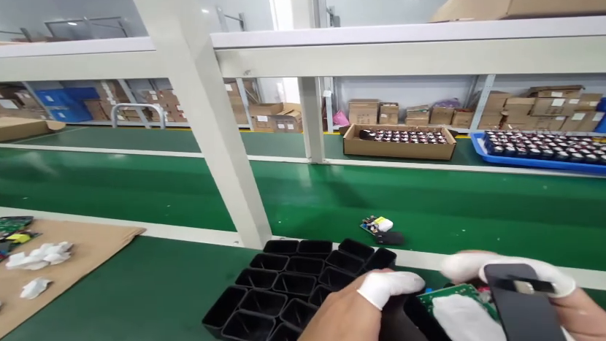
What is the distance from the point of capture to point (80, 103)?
4.435 metres

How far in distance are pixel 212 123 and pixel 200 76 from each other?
7.1 cm

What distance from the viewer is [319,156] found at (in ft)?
2.685

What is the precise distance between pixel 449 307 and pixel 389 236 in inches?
12.79

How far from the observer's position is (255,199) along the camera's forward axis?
1.327 ft

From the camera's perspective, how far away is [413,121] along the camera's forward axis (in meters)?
2.802

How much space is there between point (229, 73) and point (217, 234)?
42.0 cm

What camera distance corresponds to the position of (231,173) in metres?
0.349

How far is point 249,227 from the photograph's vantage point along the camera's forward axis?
43.0cm

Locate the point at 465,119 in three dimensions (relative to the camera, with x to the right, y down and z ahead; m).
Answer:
(2.248, -0.937, 2.778)

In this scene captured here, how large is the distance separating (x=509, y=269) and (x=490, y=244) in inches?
16.01

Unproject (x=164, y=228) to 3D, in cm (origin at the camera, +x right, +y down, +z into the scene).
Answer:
(-29.6, 16.6, 57.4)

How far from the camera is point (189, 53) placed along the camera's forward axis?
24.6 cm

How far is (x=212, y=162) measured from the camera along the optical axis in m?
0.343

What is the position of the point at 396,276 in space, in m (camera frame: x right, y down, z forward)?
(0.066, 0.097, 0.157)

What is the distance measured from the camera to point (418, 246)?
42.6 cm
